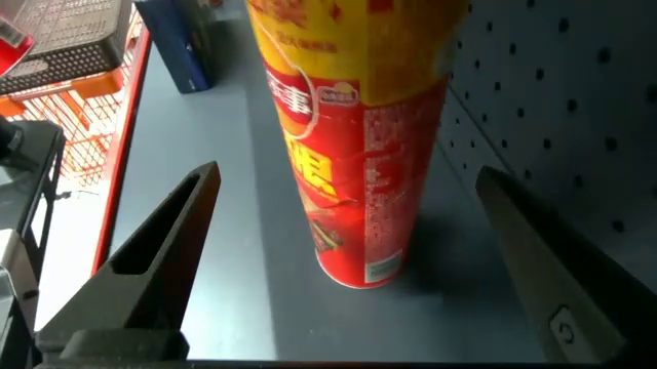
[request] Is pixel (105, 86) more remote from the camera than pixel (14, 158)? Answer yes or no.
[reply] Yes.
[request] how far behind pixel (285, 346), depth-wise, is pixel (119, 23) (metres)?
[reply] Relative to the camera, pixel (119, 23) is deeper than pixel (285, 346) by 0.424m.
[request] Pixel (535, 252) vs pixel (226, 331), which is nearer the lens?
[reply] In this photo, of pixel (535, 252) and pixel (226, 331), the one closer to the camera is pixel (535, 252).
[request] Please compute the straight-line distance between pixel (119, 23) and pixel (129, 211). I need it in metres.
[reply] Going straight from pixel (119, 23) to pixel (129, 211) covers 0.556m.
